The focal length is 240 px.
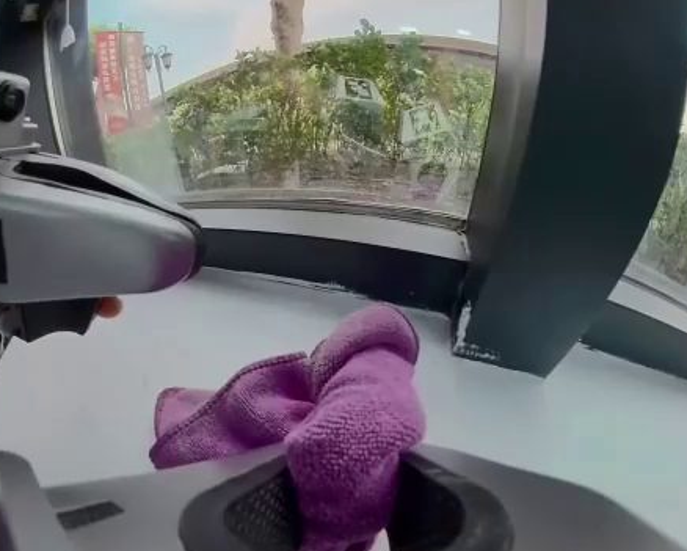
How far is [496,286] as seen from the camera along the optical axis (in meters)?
0.114

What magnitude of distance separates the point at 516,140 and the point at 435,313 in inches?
5.29

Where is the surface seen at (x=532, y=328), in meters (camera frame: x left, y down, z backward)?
(-0.112, 0.028, -0.115)

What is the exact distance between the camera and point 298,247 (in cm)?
20.4

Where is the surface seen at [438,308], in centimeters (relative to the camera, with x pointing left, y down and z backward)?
(-7.8, 2.6, -18.4)

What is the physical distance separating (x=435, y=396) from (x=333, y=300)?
113mm

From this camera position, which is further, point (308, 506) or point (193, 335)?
point (193, 335)

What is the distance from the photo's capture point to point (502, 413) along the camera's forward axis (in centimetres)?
11.0

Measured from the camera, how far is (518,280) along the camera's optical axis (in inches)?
4.23

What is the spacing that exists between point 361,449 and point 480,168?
0.215 metres

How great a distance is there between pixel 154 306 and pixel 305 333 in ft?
0.566

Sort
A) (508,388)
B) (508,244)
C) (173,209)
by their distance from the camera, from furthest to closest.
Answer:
(508,388) > (508,244) > (173,209)

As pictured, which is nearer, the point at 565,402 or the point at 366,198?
the point at 565,402

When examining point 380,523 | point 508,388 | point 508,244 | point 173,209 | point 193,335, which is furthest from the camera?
point 193,335

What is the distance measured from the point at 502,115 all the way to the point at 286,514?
0.227 m

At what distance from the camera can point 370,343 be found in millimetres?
112

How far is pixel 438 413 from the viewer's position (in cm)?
11.5

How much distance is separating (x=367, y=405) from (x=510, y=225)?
10.2 centimetres

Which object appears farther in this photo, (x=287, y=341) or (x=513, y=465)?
(x=287, y=341)

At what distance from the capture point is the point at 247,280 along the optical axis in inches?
9.18

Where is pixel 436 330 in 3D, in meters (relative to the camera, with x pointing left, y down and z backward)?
(-0.072, 0.041, -0.170)

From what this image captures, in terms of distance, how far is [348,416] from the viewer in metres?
0.064

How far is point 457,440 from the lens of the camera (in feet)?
0.330
